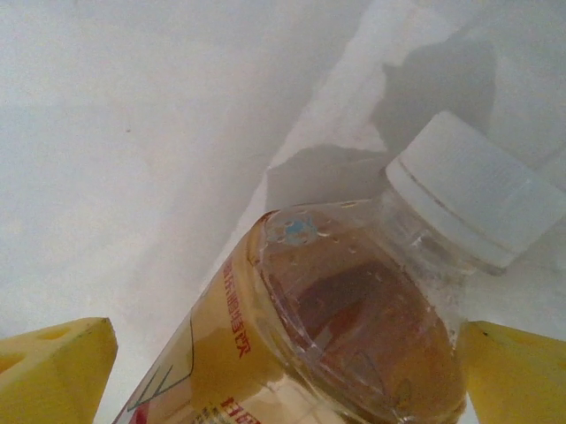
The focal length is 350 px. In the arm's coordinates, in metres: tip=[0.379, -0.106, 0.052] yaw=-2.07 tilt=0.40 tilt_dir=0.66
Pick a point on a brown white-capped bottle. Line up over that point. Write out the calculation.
Brown white-capped bottle: at (336, 336)
Where the gripper would land: (286, 336)
Offset right in the picture: about 0.016 m
Offset up in the picture: about 0.015 m
Picture right, in the arm's axes = (cos(yaw), sin(yaw)) = (cos(-2.07), sin(-2.07)) = (-0.479, -0.878)
Picture up, in the arm's axes = (-sin(yaw), cos(yaw)) = (0.878, -0.479)
Move = offset right * picture right + offset up * picture up = 0.016 * (-0.479, -0.878) + 0.015 * (0.878, -0.479) = (0.006, -0.021) m
Goal = tip + move = (0.379, -0.106) + (0.006, -0.021) = (0.385, -0.127) m
Length of the move = sqrt(0.006^2 + (-0.021)^2) = 0.022 m
Lined up to begin with (within 0.02 m)? 0.022 >= 0.02, so no
